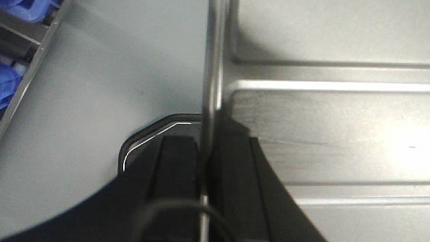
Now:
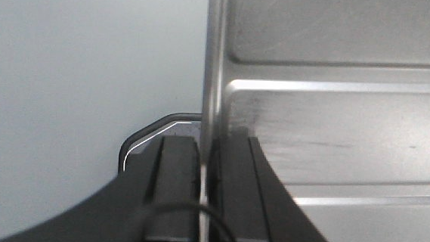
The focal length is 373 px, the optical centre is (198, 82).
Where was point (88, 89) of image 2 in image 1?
[89, 89]
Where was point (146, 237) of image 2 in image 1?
on the gripper
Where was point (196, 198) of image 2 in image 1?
on the gripper
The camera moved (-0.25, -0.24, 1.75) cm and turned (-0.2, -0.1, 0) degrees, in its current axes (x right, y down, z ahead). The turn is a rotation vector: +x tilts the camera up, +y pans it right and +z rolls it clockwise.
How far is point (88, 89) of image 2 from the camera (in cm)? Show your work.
Match in image 1: (89, 89)
Lens distortion: small
Corrected for the turn = (89, 89) rotated by (0.2, 0.1, 0) degrees = (90, 88)
Shift in x = 90 − 88 = 2 px, too small to triangulate
Depth by eye ≈ 92.5 cm
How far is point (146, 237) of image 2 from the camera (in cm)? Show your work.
Match in image 1: it moves with the camera, so can't triangulate
Depth by eye ≈ 7.5 cm
